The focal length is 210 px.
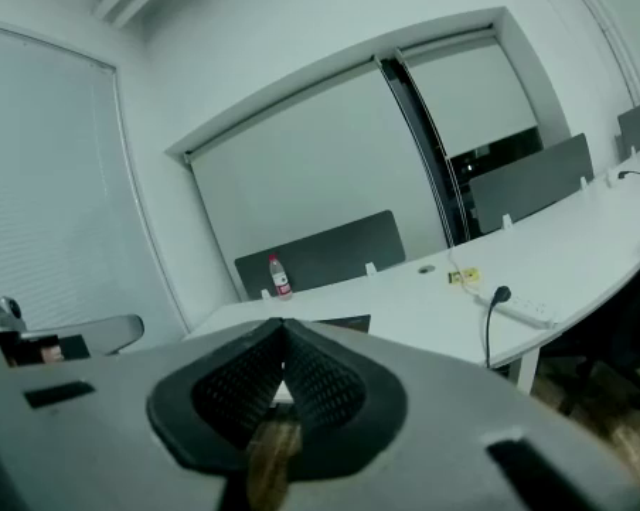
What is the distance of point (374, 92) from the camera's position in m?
0.88

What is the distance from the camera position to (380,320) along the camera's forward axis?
25.17 inches

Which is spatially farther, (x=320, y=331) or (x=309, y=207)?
(x=309, y=207)

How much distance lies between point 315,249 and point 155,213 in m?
0.85

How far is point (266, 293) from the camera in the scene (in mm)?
1072

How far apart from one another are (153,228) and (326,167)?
94.7cm

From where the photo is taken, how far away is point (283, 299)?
100.0 cm

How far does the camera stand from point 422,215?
1028mm

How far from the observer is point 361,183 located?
1.03 meters

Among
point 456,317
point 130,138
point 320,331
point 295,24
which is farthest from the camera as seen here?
point 130,138

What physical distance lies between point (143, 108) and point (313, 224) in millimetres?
1298

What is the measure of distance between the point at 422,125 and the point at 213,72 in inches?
47.04

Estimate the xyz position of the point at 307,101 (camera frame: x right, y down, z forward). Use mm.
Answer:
(-39, -806, 938)

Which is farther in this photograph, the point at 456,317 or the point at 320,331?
the point at 456,317

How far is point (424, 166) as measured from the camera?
3.154ft

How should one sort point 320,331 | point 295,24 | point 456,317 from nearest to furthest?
point 320,331 < point 456,317 < point 295,24

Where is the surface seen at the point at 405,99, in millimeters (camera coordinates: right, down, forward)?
(483, -785, 916)

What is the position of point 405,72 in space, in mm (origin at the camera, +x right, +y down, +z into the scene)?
(512, -951, 880)

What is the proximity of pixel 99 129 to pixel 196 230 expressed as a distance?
0.79m

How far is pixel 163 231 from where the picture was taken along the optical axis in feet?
3.01

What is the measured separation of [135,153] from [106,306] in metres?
0.80

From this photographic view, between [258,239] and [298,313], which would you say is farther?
[258,239]

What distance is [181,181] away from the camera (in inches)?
42.73
